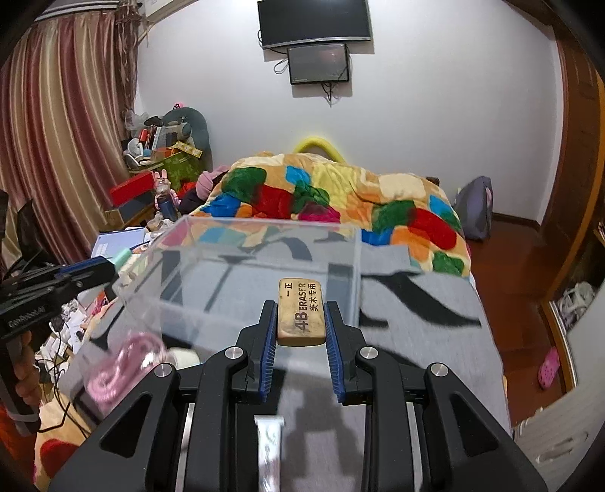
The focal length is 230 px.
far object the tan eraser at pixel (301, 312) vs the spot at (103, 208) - The spot at (103, 208).
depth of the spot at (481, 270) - 110 cm.
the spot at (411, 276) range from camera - 30 cm.
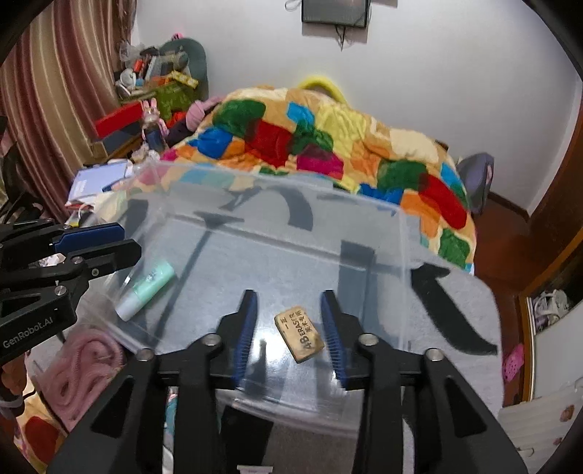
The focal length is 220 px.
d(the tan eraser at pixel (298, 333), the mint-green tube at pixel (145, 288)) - 14 cm.
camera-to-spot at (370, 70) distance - 107 cm.
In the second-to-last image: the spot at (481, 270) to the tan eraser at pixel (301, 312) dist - 150 cm.
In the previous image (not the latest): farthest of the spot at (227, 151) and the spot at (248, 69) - The spot at (227, 151).
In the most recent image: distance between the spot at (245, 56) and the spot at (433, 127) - 143 cm.
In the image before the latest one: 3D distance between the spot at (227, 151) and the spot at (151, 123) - 77 cm.
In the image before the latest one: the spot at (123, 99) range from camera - 129 cm.
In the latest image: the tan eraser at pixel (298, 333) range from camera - 16 cm.
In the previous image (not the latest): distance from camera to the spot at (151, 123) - 151 cm.
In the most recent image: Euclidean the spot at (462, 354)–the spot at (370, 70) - 158 cm.
